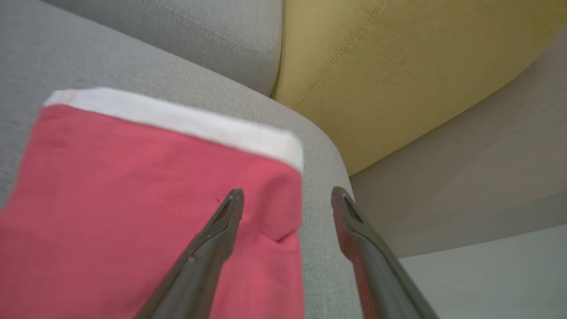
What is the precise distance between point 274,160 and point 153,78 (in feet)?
0.468

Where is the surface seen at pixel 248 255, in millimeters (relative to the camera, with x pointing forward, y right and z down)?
(169, -27, 61)

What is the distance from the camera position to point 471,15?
255 millimetres

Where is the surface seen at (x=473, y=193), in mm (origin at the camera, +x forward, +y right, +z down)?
(388, 345, 30)

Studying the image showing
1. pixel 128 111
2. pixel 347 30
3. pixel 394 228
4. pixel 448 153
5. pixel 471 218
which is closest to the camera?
pixel 128 111

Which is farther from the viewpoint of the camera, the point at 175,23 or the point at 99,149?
the point at 175,23

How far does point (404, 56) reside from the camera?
0.301 m

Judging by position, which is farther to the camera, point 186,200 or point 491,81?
point 491,81

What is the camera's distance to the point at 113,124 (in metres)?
0.166

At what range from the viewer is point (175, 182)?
0.560 ft

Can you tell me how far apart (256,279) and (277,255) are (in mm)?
26

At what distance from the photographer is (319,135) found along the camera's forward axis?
1.103 ft

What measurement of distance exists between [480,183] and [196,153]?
0.471 meters

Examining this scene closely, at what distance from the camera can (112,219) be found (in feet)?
0.452

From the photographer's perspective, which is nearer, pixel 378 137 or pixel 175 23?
pixel 175 23

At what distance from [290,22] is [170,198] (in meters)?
0.460

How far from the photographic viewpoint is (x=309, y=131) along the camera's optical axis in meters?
0.324

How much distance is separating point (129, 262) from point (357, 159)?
1.528ft

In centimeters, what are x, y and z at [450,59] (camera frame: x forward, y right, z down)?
(30.1, 23.6, -16.7)

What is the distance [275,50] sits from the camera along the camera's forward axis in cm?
42.3

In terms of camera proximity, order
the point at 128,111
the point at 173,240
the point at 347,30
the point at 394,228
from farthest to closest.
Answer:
the point at 394,228, the point at 347,30, the point at 128,111, the point at 173,240

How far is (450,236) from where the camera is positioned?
428mm

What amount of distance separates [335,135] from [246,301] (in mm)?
361
